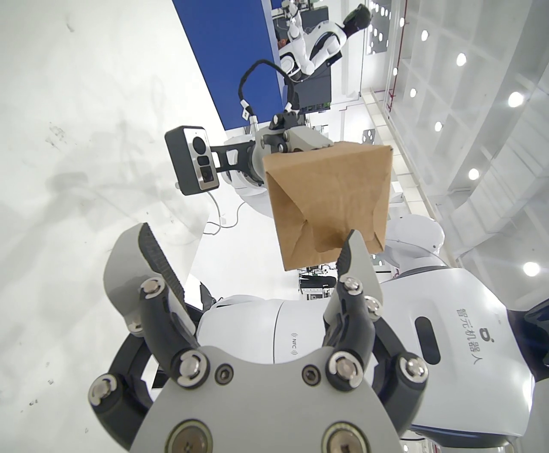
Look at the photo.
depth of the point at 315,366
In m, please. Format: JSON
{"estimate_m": 0.061}
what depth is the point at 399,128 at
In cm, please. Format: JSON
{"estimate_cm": 602.0}
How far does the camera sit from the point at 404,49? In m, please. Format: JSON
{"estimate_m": 5.094}
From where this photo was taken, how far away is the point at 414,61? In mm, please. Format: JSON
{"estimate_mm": 4872}
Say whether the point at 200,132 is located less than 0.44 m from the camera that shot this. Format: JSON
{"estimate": true}
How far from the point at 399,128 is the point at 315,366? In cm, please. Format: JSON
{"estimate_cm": 784.6}
